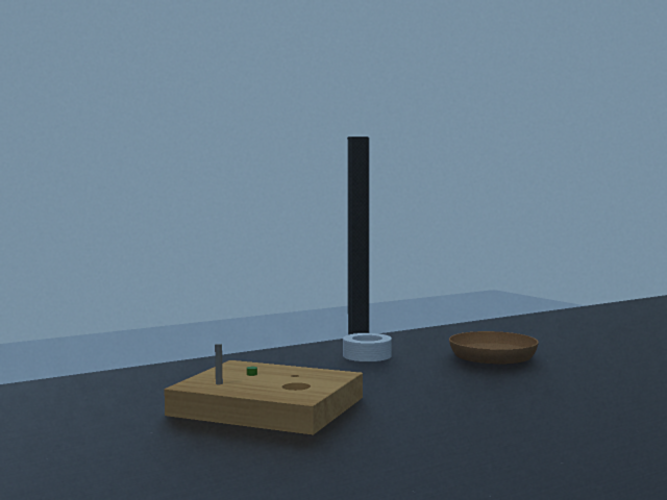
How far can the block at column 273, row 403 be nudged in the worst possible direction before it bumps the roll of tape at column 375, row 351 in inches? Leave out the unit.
4.9
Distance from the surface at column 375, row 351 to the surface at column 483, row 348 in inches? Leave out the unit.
4.8
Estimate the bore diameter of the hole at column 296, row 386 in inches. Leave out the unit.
0.9
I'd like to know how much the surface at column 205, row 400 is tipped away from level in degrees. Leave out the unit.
90
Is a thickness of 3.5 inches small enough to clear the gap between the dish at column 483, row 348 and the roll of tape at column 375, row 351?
No.
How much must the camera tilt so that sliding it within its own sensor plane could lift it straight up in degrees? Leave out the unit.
6
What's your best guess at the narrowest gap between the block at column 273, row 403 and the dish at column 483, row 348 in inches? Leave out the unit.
6.6
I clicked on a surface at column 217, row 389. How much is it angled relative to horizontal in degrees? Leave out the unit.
2
